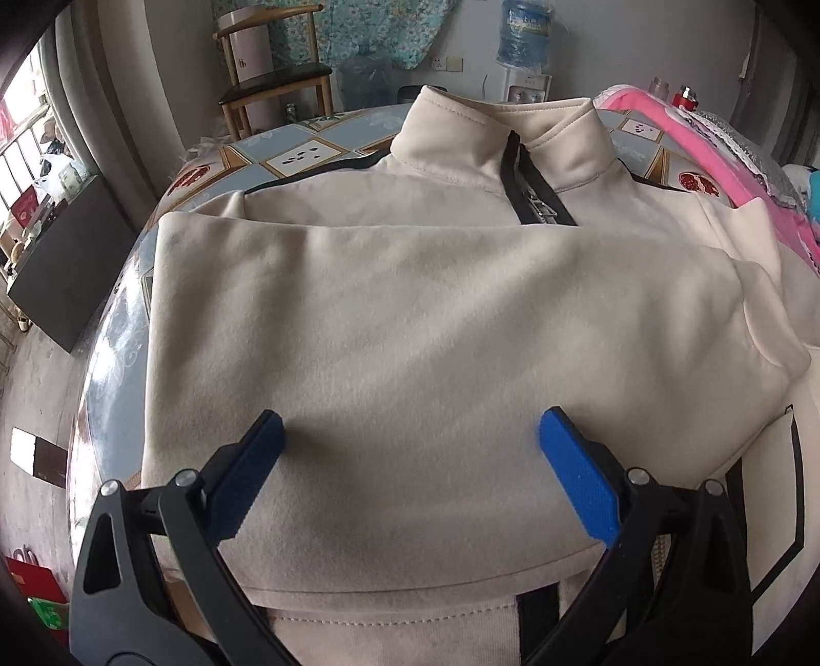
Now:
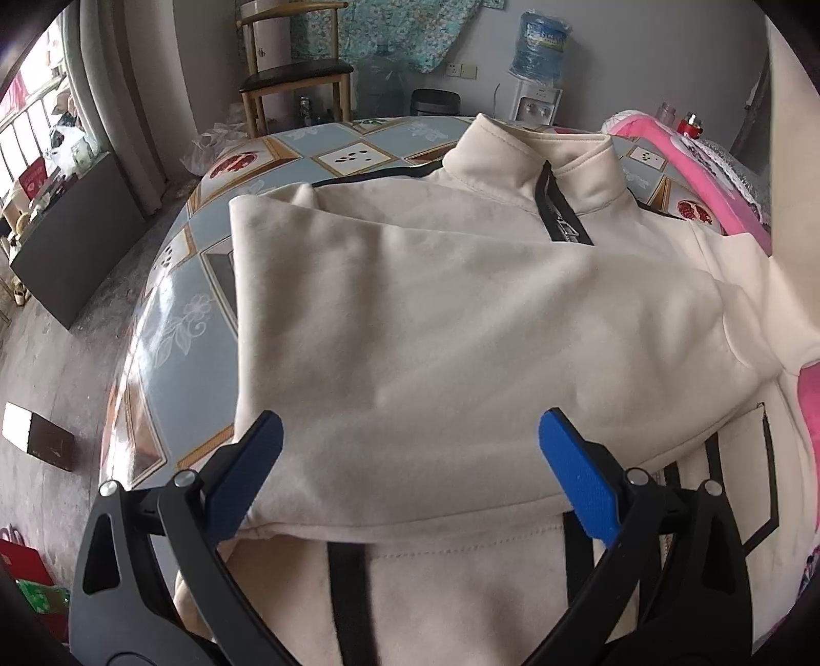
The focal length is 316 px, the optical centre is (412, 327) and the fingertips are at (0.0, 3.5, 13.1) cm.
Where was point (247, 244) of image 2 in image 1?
[162, 265]
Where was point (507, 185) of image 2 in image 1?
[465, 164]
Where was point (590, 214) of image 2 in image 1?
[573, 190]
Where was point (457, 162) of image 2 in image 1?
[404, 145]
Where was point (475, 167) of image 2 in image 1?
[424, 147]
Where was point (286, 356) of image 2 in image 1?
[184, 391]
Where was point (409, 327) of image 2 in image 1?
[324, 348]
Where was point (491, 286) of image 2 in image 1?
[435, 287]
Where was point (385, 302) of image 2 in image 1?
[299, 319]
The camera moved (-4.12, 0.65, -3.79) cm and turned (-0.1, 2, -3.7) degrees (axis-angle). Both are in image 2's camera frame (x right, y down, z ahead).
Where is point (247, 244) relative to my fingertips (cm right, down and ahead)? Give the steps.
In image 1: (162, 265)
Lens distortion: too large to triangulate
Depth by eye ≈ 16.8 cm
Right of the camera ≈ -10.0 cm
Down from the camera ≈ -5.0 cm
From the fingertips = (right, down, depth) - fingertips = (-10.0, -5.0, 16.8) - (0.0, 3.5, 13.1) = (-10.0, -8.5, 3.7) cm
Would closing now pinch that exact spot? no
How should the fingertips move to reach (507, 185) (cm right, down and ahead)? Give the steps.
In image 1: (465, 164)
Lens distortion: too large to triangulate
Depth by eye ≈ 23.5 cm
Right of the camera ≈ 7.9 cm
Down from the camera ≈ -11.8 cm
From the fingertips = (right, down, depth) - fingertips = (7.9, -11.8, 23.5) - (0.0, 3.5, 13.1) = (7.9, -15.3, 10.4) cm
Would closing now pinch that exact spot? no
